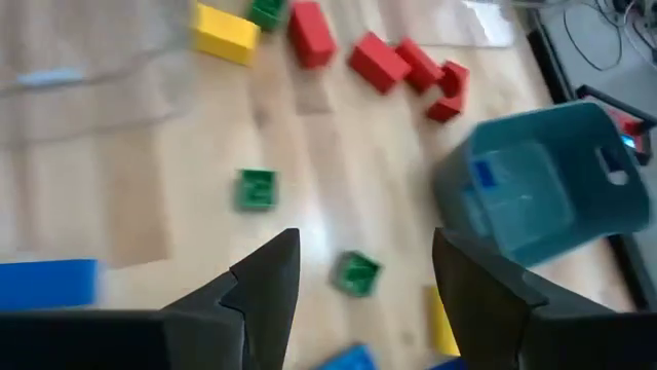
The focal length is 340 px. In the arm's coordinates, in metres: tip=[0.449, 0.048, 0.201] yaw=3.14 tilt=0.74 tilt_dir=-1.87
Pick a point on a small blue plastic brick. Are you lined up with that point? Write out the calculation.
Small blue plastic brick: pixel (354, 354)
Where the gripper would land if lowered vertically: (285, 283)
Gap right in the image ~ 0.058 m
Gap up in the image ~ -0.056 m
Image right, in the arm's axes = (cos(yaw), sin(yaw)) = (cos(3.14), sin(3.14)) = (-1.000, 0.002)
Image up, in the arm's axes = (-sin(yaw), cos(yaw)) = (-0.002, -1.000)
Move = gap right * image right + gap up * image up = 0.058 * (-1.000, 0.002) + (-0.056) * (-0.002, -1.000) = (-0.058, 0.056) m
New position = tip + move = (0.449, 0.048) + (-0.058, 0.056) = (0.391, 0.104) m
Length of the move = sqrt((-0.058)**2 + 0.056**2) = 0.081 m
Lined up (within 0.02 m)? 0.081 >= 0.02, so no
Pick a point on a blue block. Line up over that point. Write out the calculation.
Blue block: pixel (48, 284)
Where the gripper would land if lowered vertically: (285, 283)
Gap right in the image ~ -0.168 m
Gap up in the image ~ -0.006 m
Image right, in the arm's axes = (cos(yaw), sin(yaw)) = (cos(3.14), sin(3.14)) = (-1.000, 0.002)
Image up, in the arm's axes = (-sin(yaw), cos(yaw)) = (-0.002, -1.000)
Move = gap right * image right + gap up * image up = -0.168 * (-1.000, 0.002) + (-0.006) * (-0.002, -1.000) = (0.168, 0.006) m
New position = tip + move = (0.449, 0.048) + (0.168, 0.006) = (0.617, 0.054) m
Length of the move = sqrt(0.168**2 + 0.006**2) = 0.168 m
Lined up before the move (within 0.02 m)? 0.168 >= 0.02, so no
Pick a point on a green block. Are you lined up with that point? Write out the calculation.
Green block: pixel (356, 271)
Where the gripper would land if lowered vertically: (285, 283)
Gap right in the image ~ 0.061 m
Gap up in the image ~ 0.011 m
Image right, in the arm's axes = (cos(yaw), sin(yaw)) = (cos(3.14), sin(3.14)) = (-1.000, 0.002)
Image up, in the arm's axes = (-sin(yaw), cos(yaw)) = (-0.002, -1.000)
Move = gap right * image right + gap up * image up = 0.061 * (-1.000, 0.002) + 0.011 * (-0.002, -1.000) = (-0.061, -0.011) m
New position = tip + move = (0.449, 0.048) + (-0.061, -0.011) = (0.388, 0.037) m
Length of the move = sqrt((-0.061)**2 + (-0.011)**2) = 0.062 m
Lined up (within 0.02 m)? 0.062 >= 0.02, so no
